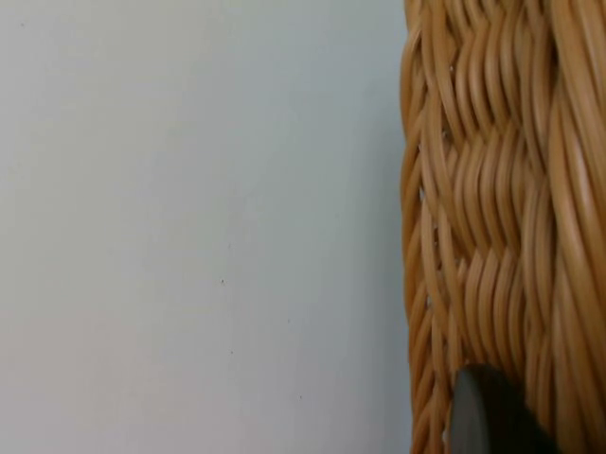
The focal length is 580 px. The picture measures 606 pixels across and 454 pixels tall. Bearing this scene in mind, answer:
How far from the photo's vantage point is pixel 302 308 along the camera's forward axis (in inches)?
10.97

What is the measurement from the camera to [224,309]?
25.4 centimetres

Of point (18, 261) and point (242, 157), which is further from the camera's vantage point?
point (242, 157)

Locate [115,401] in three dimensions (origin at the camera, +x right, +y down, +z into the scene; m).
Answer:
(-0.073, 0.063, 0.224)

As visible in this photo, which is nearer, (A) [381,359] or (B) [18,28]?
(B) [18,28]

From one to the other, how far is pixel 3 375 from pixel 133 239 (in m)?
0.066

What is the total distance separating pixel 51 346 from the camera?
0.212m

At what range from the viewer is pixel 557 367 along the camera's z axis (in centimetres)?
9.3

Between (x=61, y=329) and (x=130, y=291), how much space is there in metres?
0.028

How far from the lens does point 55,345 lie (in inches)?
8.40

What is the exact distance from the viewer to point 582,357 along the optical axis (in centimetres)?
9.0

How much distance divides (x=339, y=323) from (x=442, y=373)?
158 mm

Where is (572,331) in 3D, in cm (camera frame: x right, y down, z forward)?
(4.1, 1.5, 9.1)

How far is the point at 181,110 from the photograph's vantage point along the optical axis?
0.820 feet

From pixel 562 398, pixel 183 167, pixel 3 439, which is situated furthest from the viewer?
pixel 183 167

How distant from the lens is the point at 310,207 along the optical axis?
0.286m

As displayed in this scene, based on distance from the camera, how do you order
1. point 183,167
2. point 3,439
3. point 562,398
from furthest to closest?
1. point 183,167
2. point 3,439
3. point 562,398

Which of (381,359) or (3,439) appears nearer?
(3,439)

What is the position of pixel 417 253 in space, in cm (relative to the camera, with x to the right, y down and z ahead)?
(2.7, 0.4, 14.2)

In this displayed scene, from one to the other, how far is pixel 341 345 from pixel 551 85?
8.19 inches

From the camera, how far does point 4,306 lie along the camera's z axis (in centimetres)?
20.4

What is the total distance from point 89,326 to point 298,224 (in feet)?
0.350

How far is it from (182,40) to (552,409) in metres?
0.216
